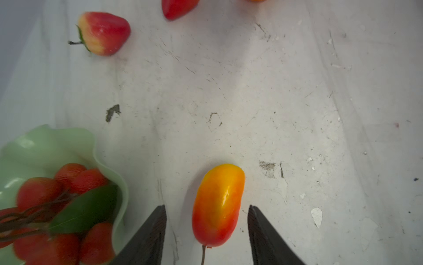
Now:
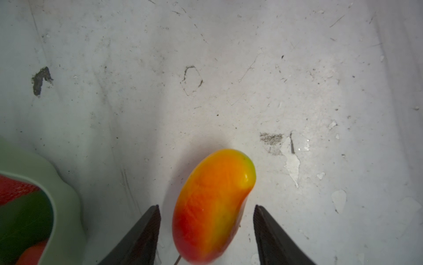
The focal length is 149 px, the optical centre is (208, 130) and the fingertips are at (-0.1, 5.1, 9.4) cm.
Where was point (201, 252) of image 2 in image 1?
[210, 237]
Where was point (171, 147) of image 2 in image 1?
[196, 165]
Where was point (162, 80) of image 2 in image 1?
[194, 119]
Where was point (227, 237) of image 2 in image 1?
[228, 227]
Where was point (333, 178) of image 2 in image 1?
[312, 198]
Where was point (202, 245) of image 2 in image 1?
[211, 231]
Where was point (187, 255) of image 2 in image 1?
[201, 238]
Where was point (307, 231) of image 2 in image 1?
[293, 240]
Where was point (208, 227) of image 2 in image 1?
[214, 218]
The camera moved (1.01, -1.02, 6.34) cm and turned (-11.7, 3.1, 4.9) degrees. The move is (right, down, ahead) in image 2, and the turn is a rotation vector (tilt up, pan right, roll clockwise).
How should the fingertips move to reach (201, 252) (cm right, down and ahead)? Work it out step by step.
In image 1: (210, 237)
Lens distortion: small
With the camera's turn undone = (210, 237) rotated by (11.7, -3.1, -4.9) degrees = (209, 196)
Shift in y = 196 - 252 = -56 px
Pixels from centre = 196 - 130 = 66 px
Depth = (focal length · move down - pixels from centre · move ahead) / shift = (149 · (-1.02) - 66 · 6.34) / (-56) = (-151.98 - 418.44) / (-56) = -570.42 / (-56) = 10.2 cm
Right of the camera ≈ -0.5 cm
Down from the camera ≈ 7.9 cm
Offset = (right, down, depth) - fingertips = (-0.5, 7.9, 10.2) - (-0.1, 5.1, 9.4) = (-0.4, 2.8, 0.8) cm
Would closing now pinch that exact spot? no
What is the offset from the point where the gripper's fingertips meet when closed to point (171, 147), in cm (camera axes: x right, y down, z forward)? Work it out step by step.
In image 1: (196, 165)
Lens distortion: small
With the camera's turn undone = (196, 165) rotated by (11.7, -3.1, -4.9) degrees = (190, 135)
Shift in x = 190 - 171 = 19 px
Pixels from centre = 190 - 208 = -18 px
Depth = (focal length · move right - pixels from centre · move ahead) / shift = (149 · 1.01 - (-18) · 6.34) / 19 = (150.49 - (-114.12)) / 19 = 264.61 / 19 = 13.9 cm
Right of the camera = (x - centre x) · depth / focal length = (171 - 208) · 13.9 / 149 = -3.5 cm
Down from the camera = (y - centre y) · depth / focal length = (147 - 130) · 13.9 / 149 = 1.6 cm
Offset = (right, down, depth) - fingertips = (-3.5, 1.6, 13.9) - (-0.1, 5.1, 9.4) = (-3.4, -3.5, 4.5) cm
Would closing now pinch that exact spot? no
